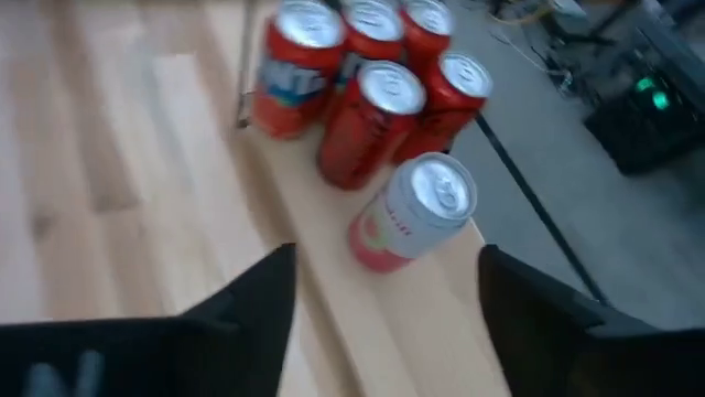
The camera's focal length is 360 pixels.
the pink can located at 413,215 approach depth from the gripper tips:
13.7 cm
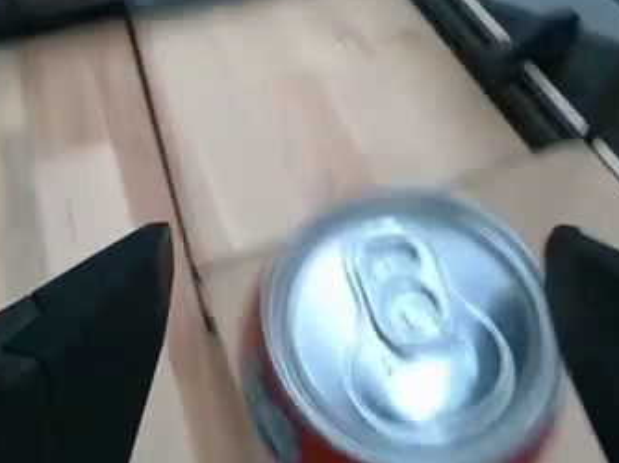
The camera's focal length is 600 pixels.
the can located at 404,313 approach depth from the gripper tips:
0.6 cm
